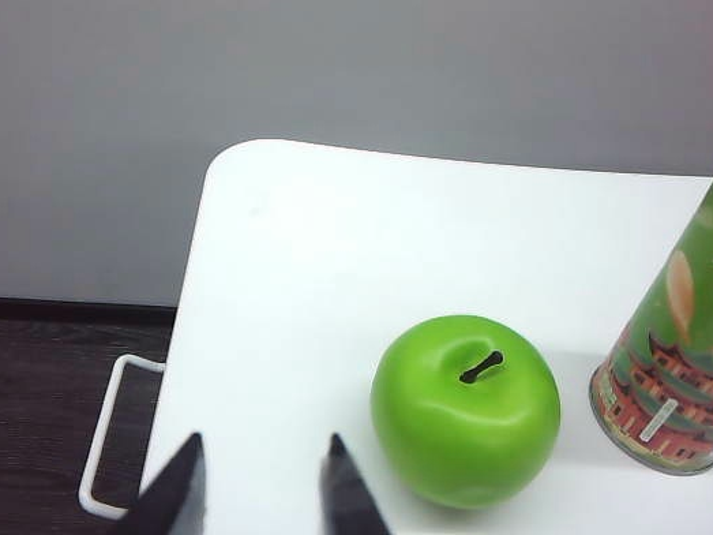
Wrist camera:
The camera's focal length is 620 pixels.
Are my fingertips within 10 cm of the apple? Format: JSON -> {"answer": false}
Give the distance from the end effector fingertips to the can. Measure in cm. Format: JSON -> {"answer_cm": 25}
